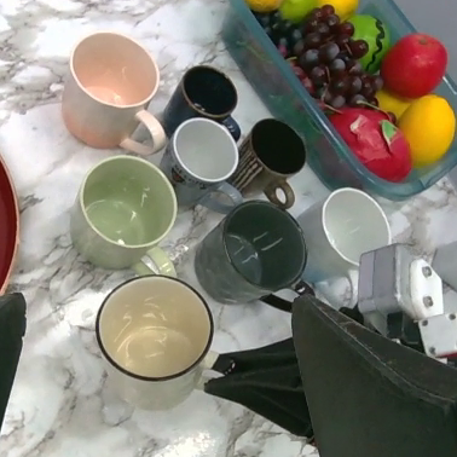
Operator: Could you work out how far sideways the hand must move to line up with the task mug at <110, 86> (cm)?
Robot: Left: 6.5 cm
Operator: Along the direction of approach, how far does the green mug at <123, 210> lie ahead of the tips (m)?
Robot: ~0.269 m
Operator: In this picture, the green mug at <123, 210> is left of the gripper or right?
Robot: Left
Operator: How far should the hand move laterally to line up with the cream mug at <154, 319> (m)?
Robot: Left: 0.013 m
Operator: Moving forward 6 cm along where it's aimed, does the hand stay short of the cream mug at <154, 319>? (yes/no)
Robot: Yes
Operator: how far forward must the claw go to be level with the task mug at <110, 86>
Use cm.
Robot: ~37.5 cm
